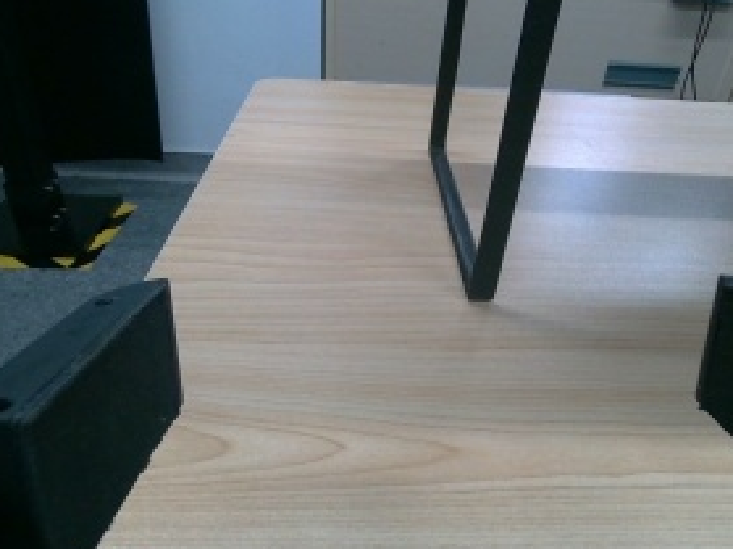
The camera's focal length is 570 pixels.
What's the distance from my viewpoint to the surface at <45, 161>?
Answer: The range from the camera to the surface at <45, 161> is 134 centimetres.
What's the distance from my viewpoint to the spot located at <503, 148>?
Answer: From the lens, the spot located at <503, 148> is about 22 centimetres away.
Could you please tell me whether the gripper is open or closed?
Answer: The gripper is open, with its two jaws wide apart.
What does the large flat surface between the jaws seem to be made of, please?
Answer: It seems to be made of wood, or a wood-effect laminate, with a pale grain.
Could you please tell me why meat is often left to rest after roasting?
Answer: Resting lets the juices settle back through the meat, so less is lost when it is carved.
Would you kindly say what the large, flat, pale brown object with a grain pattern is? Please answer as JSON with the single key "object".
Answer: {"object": "table"}
